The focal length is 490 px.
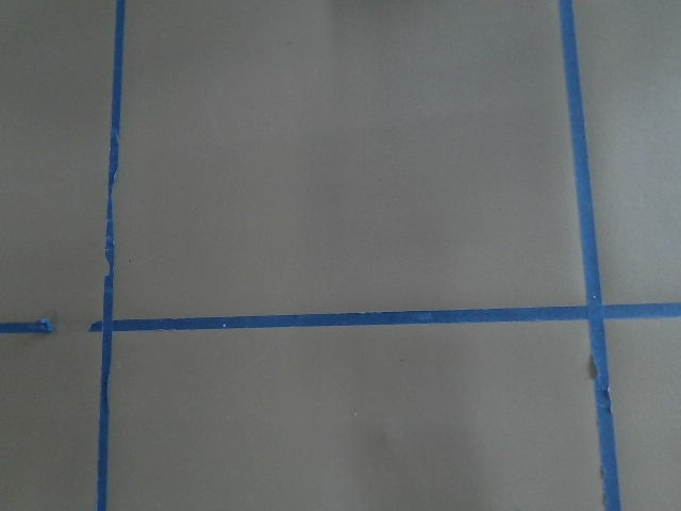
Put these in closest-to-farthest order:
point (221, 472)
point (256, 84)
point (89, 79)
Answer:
point (221, 472), point (256, 84), point (89, 79)

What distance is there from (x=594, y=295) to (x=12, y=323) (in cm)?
50.2

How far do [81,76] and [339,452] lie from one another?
1.384 ft

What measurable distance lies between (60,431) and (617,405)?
1.489 ft

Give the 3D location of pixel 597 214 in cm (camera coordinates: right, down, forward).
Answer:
(18.6, -2.9, 35.9)

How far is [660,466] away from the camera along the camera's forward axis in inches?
13.05

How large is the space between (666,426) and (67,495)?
47.8 cm

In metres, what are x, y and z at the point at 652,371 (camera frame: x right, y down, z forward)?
(0.215, 0.081, 0.339)

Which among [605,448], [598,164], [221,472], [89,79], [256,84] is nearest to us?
[605,448]

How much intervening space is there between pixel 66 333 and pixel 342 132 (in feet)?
1.003

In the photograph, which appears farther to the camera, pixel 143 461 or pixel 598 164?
pixel 143 461

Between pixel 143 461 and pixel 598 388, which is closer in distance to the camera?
pixel 598 388

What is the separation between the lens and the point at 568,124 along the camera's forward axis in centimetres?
37.0

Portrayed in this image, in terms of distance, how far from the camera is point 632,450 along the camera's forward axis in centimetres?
33.6

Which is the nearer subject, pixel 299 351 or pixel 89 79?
pixel 299 351

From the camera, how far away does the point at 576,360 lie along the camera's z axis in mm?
350

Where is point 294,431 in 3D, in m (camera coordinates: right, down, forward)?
(-0.038, 0.140, 0.389)

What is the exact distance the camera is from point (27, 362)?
1.478ft

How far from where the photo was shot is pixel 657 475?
1.087ft

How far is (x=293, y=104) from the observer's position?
0.421 m

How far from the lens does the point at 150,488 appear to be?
16.13 inches

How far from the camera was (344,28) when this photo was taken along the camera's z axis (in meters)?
0.420

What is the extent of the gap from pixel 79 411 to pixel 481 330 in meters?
0.351
